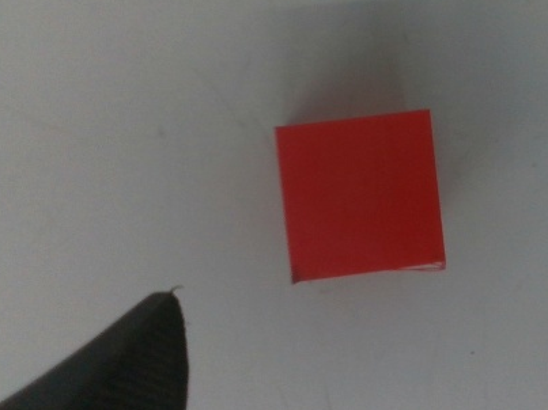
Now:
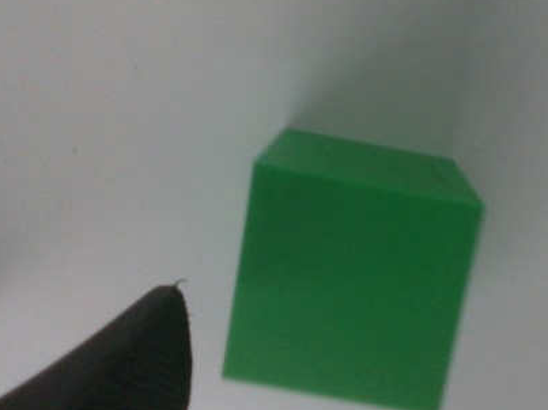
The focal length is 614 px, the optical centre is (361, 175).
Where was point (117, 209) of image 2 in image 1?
out of view
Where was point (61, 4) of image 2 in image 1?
out of view
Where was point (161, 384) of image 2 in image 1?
on the gripper
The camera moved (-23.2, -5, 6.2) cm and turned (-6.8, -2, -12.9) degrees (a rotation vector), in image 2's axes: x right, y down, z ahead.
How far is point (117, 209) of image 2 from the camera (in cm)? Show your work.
Same point in image 1: out of view, so can't triangulate
Depth ≈ 17.5 cm
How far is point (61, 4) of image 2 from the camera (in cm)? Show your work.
Same point in image 1: out of view, so can't triangulate
Depth ≈ 16.2 cm
